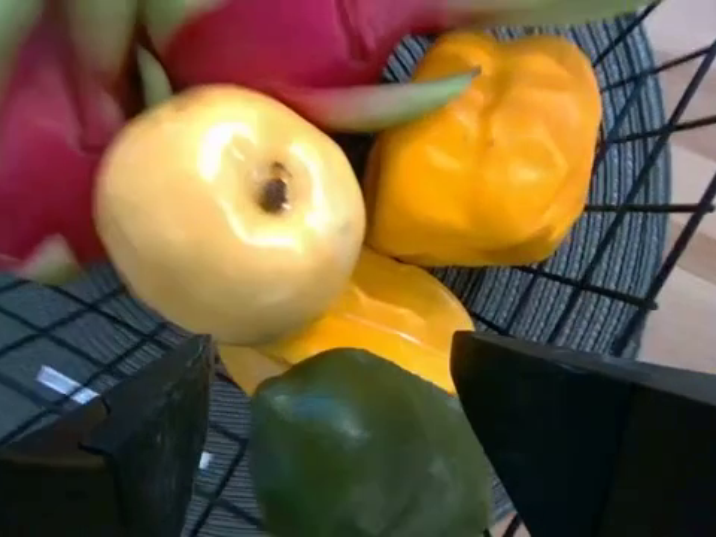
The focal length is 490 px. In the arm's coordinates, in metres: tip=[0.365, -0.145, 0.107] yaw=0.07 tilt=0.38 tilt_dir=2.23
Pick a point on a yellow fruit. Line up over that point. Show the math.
Yellow fruit: pixel (228, 209)
Spot straight below the gripper: (354, 324)
Error right in the image ≈ -0.028 m
Error up in the image ≈ 0.033 m
Image right, in the arm's axes = (cos(yaw), sin(yaw)) = (cos(0.07), sin(0.07)) = (0.998, 0.070)
Image up, in the arm's axes = (-sin(yaw), cos(yaw)) = (-0.070, 0.998)
Move = error right * image right + error up * image up = -0.028 * (0.998, 0.070) + 0.033 * (-0.070, 0.998) = (-0.030, 0.031) m
New position = tip + move = (0.365, -0.145) + (-0.030, 0.031) = (0.335, -0.114) m
Distance to move = sqrt((-0.030)^2 + 0.031^2) = 0.043 m
Lined up before the move (within 0.02 m)? 0.043 >= 0.02, so no
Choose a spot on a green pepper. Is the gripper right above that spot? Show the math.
Green pepper: pixel (370, 446)
Spot straight below the gripper: (354, 324)
Error right in the image ≈ 0.007 m
Error up in the image ≈ -0.023 m
Image right, in the arm's axes = (cos(yaw), sin(yaw)) = (cos(0.07), sin(0.07)) = (0.998, 0.070)
Image up, in the arm's axes = (-sin(yaw), cos(yaw)) = (-0.070, 0.998)
Move = error right * image right + error up * image up = 0.007 * (0.998, 0.070) + (-0.023) * (-0.070, 0.998) = (0.009, -0.022) m
New position = tip + move = (0.365, -0.145) + (0.009, -0.022) = (0.374, -0.167) m
Distance to move = sqrt(0.009^2 + (-0.022)^2) = 0.024 m
Lined up (within 0.02 m)? 0.024 >= 0.02, so no
